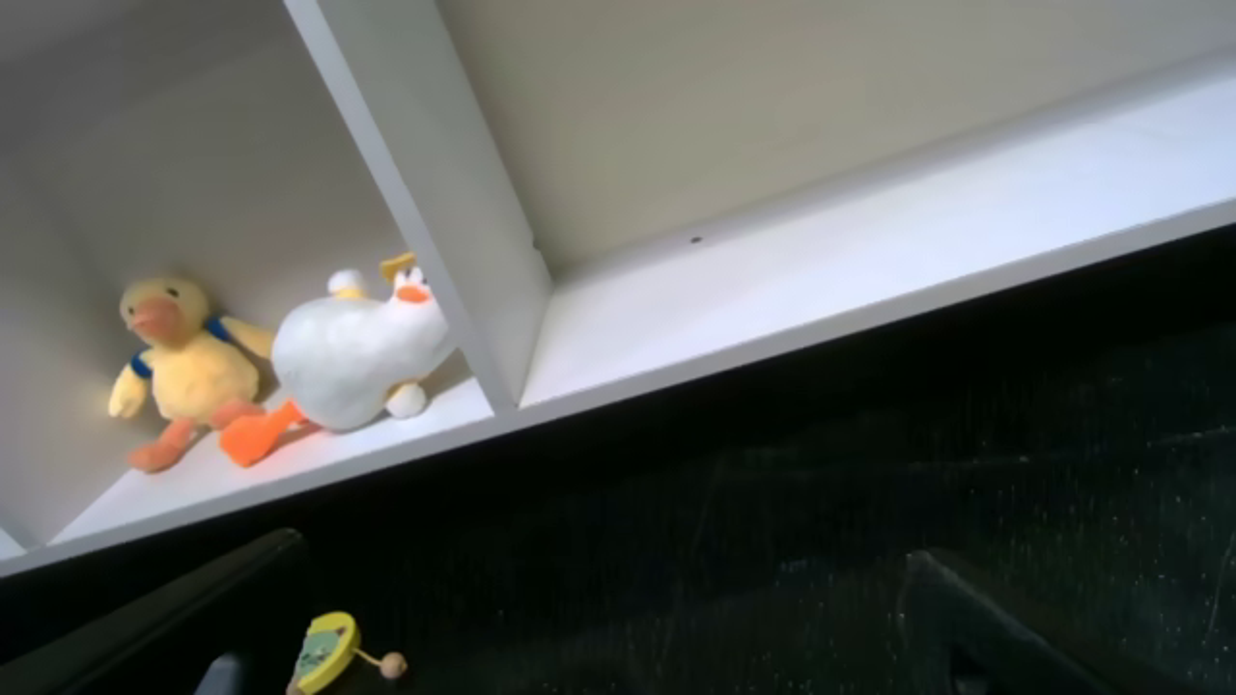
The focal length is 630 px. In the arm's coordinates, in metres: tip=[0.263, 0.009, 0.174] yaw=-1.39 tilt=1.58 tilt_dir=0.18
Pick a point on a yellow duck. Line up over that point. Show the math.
Yellow duck: at (199, 373)
Spot straight below the gripper: below the image
Offset right in the image ≈ -0.317 m
Offset up in the image ≈ 0.290 m
Image right, in the arm's axes = (cos(yaw), sin(yaw)) = (cos(-1.39), sin(-1.39)) = (0.180, -0.984)
Image up, in the arm's axes = (-sin(yaw), cos(yaw)) = (0.984, 0.180)
Move = offset right × image right + offset up × image up = -0.317 × (0.180, -0.984) + 0.290 × (0.984, 0.180) = (0.228, 0.364) m
New position = tip + move = (0.263, 0.009) + (0.228, 0.364) = (0.491, 0.373) m
Length of the move = √(0.228² + 0.364²) = 0.430 m
Lined up before the move (within 0.02 m)? 0.430 ≥ 0.02, so no
